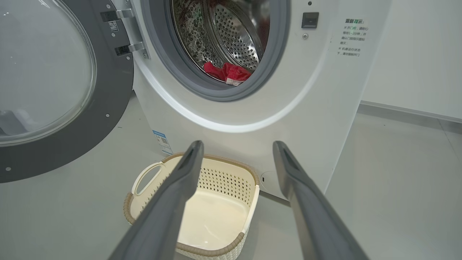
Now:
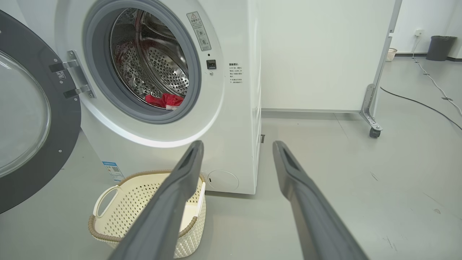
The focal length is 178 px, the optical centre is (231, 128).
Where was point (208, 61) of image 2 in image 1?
[305, 15]
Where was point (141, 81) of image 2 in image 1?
[202, 46]
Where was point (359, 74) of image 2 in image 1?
out of view
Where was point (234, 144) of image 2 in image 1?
[310, 146]
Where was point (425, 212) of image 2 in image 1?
out of view
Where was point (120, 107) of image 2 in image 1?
[174, 74]
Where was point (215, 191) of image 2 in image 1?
[267, 192]
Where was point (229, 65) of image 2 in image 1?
[346, 22]
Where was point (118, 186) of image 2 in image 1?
[162, 163]
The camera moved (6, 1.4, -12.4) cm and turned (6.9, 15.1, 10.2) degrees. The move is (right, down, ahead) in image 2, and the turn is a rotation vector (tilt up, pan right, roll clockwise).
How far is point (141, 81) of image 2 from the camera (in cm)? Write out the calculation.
In image 1: (202, 46)
Lens distortion: small
Without the rotation = (202, 46) rotated by (-6.9, -15.1, -10.2) degrees = (140, 75)
Disparity in y = 75 − 81 = -6 px, too small to triangulate
Estimated depth ≈ 74.9 cm
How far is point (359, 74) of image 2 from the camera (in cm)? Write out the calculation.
In image 1: out of view, so can't triangulate
Estimated depth ≈ 85.9 cm
